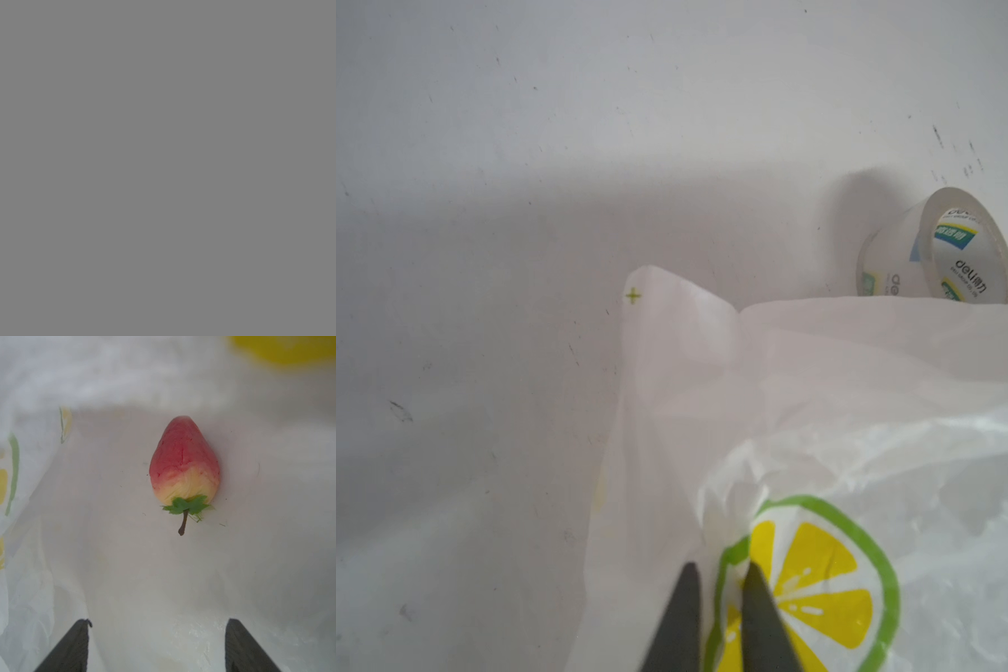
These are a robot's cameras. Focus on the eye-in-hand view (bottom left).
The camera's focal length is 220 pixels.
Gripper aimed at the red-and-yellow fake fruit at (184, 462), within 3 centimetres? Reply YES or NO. NO
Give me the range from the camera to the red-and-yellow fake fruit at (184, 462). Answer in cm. 15.6 centimetres
